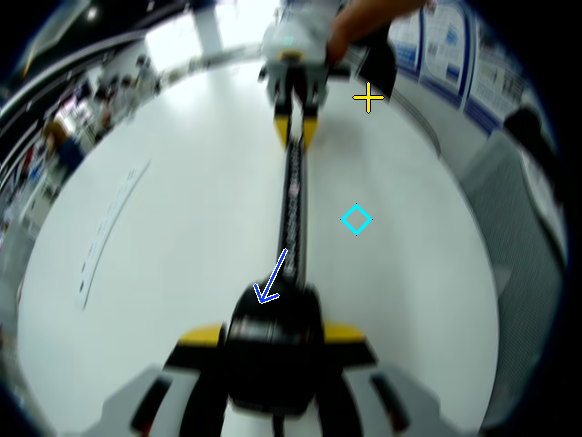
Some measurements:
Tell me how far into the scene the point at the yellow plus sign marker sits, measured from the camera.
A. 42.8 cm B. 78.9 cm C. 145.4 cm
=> A. 42.8 cm
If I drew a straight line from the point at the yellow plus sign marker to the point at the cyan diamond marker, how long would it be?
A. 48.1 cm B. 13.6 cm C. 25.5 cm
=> A. 48.1 cm
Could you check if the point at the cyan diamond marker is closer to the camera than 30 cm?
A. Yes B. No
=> A. Yes
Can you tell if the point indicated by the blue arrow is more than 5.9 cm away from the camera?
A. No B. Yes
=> B. Yes
